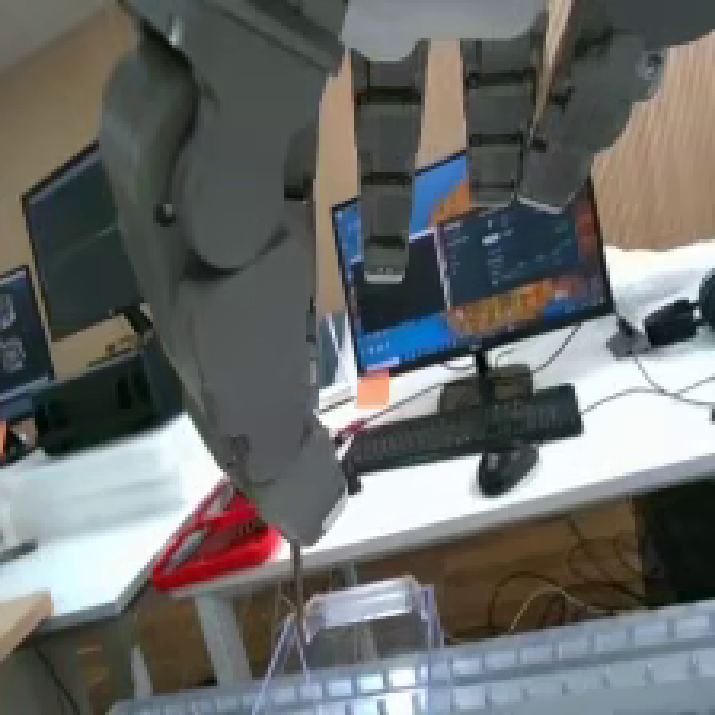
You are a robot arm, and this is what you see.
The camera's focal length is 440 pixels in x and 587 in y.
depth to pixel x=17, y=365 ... 1474 mm.
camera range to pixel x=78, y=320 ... 1184 mm.
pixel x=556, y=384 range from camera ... 871 mm.
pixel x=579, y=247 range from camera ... 852 mm.
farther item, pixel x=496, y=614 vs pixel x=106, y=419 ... Pixel x=496, y=614.
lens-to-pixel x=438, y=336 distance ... 959 mm.
